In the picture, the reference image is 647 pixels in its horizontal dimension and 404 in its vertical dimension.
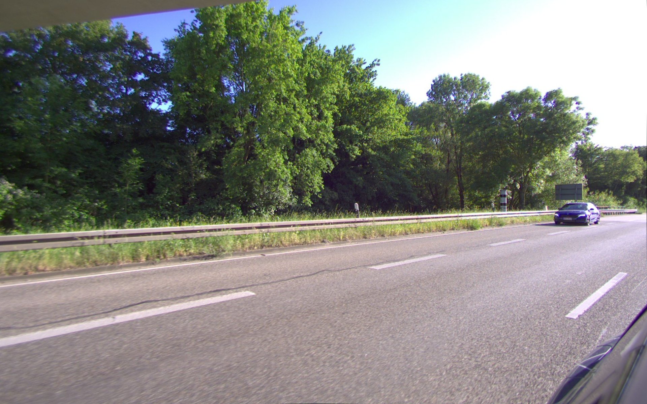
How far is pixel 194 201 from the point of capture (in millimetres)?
20448

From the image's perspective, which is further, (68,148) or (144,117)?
(144,117)

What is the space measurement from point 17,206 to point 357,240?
14.4 m

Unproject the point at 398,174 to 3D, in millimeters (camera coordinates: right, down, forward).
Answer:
(6834, -1960, 28848)

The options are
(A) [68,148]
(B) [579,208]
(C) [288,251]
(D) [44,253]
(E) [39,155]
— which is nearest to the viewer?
(D) [44,253]

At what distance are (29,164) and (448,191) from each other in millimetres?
55405

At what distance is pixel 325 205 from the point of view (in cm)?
2507

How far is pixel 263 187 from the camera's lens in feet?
62.9

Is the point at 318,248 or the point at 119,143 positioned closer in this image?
the point at 318,248

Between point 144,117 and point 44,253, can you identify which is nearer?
point 44,253

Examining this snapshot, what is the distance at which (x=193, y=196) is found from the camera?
1936 centimetres

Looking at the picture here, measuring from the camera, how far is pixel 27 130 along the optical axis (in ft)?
52.7

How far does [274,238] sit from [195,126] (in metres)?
19.4

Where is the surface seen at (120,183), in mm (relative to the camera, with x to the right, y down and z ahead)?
(-12127, -856, 20444)

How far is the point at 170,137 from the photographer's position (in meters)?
27.6

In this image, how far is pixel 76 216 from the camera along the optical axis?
631 inches

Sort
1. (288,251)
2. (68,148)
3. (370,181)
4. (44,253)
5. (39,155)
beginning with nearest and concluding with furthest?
(44,253) → (288,251) → (39,155) → (68,148) → (370,181)

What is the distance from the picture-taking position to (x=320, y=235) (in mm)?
11099

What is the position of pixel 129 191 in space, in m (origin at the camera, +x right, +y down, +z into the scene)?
(-11.51, -0.41, 20.29)

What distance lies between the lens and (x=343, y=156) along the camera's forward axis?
29.8 metres

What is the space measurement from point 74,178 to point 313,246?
558 inches

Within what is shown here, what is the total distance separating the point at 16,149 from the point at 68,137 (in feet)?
7.17

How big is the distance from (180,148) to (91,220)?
8672 millimetres
